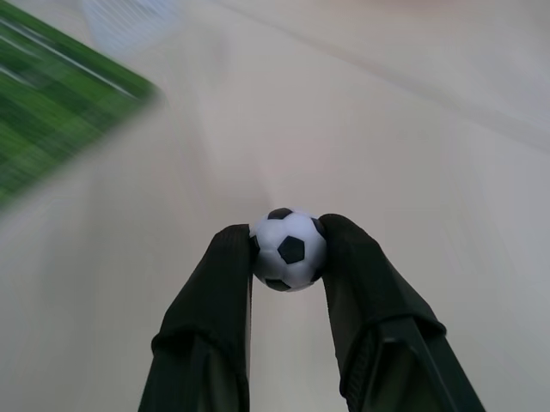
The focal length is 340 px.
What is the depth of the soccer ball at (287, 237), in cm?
8.8
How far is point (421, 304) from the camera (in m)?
0.064
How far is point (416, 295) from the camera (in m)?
0.065
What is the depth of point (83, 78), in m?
0.203
